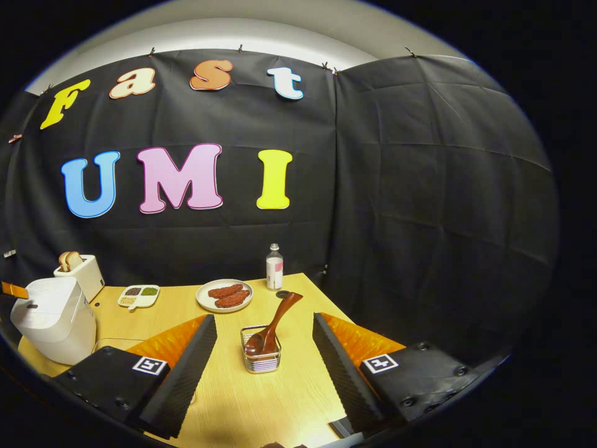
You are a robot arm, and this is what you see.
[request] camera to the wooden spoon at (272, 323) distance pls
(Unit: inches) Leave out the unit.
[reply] 14.0
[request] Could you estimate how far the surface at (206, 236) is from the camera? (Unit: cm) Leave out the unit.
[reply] 78.8
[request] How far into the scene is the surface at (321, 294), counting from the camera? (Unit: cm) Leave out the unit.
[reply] 67.4
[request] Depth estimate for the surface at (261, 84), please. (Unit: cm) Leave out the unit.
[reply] 80.6
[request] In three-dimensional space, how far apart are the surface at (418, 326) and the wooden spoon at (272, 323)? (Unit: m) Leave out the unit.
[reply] 0.730
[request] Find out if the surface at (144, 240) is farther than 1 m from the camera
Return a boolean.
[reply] False
